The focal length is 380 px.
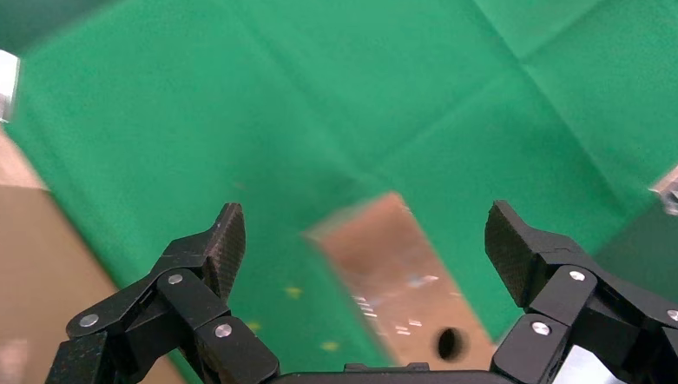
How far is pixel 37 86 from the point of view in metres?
0.338

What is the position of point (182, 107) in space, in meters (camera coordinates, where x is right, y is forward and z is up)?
(-0.150, 0.362, 0.081)

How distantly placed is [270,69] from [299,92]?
1.41 inches

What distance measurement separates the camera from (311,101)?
0.390 metres

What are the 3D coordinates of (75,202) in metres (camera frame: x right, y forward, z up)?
(-0.239, 0.339, -0.010)

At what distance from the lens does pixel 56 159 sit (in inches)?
13.31

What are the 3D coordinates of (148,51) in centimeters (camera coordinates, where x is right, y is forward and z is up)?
(-18.0, 35.7, 13.3)

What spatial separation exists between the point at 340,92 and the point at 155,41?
7.26 inches

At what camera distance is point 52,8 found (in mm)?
347

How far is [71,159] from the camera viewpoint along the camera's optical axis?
34.1 centimetres

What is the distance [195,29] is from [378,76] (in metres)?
0.189

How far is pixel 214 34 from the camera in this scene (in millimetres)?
368

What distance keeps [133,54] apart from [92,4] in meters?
0.059

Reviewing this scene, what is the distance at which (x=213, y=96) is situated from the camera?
1.207ft

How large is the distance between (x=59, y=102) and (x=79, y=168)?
0.061m

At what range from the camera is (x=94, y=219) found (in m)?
0.343

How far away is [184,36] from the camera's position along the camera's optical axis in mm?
363

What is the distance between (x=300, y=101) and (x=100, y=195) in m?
0.208
